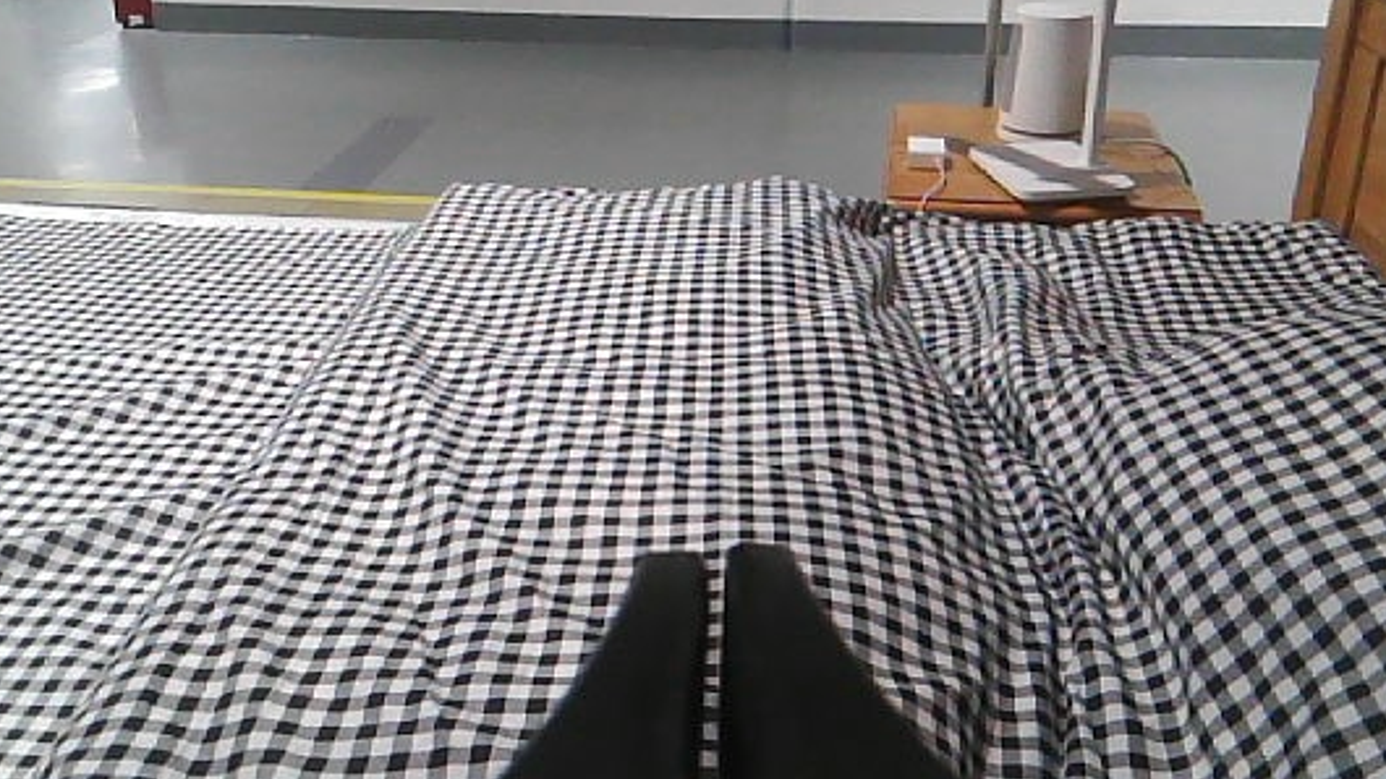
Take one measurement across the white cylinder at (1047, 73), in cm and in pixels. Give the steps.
True size ≈ 18.9 cm
Edge pixels: (1041, 138), (1055, 5)
Size in pixels = √((1055 - 1041)² + (138 - 5)²) = 134 px
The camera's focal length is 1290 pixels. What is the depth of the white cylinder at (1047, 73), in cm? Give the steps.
Depth = focal length × true size / size in pixels = 1290 × 18.9 / 134 = 181.9 cm
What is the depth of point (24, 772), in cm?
74.5
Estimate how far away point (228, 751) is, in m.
0.639
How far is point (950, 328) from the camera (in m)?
1.194
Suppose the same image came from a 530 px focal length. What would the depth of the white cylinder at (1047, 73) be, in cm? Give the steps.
Depth = focal length × true size / size in pixels = 530 × 18.9 / 134 = 74.8 cm
